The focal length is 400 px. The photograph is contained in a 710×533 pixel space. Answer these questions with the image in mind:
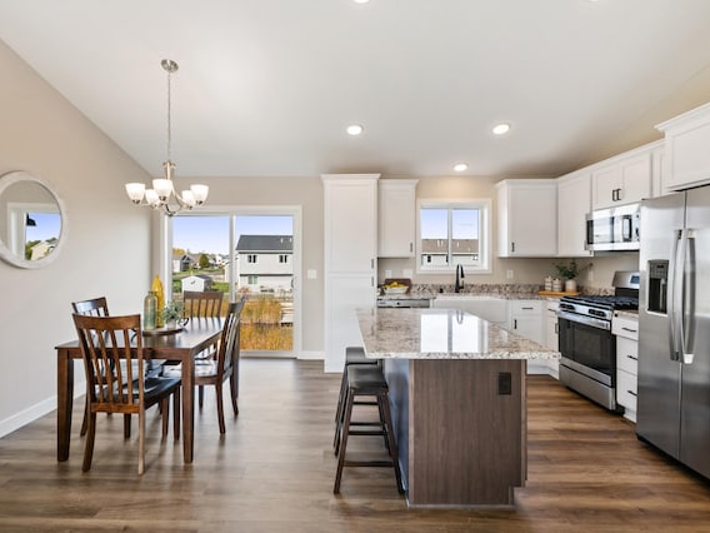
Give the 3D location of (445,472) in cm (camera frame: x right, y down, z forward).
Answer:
(49, 111, 217)

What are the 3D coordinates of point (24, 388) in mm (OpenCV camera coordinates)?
(-2738, 1008, 3187)

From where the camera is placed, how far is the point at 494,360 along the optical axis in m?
2.16

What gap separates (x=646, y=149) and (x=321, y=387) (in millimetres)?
3770

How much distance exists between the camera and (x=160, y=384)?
2773 mm

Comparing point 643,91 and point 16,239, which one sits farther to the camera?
point 643,91

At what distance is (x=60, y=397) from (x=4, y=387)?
89 cm

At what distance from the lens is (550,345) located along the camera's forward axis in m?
4.60

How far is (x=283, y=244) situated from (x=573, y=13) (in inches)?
151

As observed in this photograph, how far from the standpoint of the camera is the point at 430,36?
3048 mm

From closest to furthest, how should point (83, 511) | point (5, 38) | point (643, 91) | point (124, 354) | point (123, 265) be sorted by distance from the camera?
point (83, 511) → point (124, 354) → point (5, 38) → point (643, 91) → point (123, 265)

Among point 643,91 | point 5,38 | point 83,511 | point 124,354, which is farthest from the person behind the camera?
point 643,91

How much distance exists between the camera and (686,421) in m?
2.57

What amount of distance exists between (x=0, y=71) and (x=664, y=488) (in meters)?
5.38

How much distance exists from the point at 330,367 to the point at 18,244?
3.23 metres

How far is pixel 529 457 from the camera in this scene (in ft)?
9.05

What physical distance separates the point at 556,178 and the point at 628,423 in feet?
9.71

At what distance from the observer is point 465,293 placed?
5.24 metres

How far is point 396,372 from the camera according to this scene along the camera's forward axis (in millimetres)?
2647

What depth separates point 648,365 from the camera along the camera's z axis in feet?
9.55

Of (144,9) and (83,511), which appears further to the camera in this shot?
(144,9)

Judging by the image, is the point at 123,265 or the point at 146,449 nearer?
the point at 146,449

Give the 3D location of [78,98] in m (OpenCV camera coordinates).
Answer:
(-2.62, -1.59, 3.66)
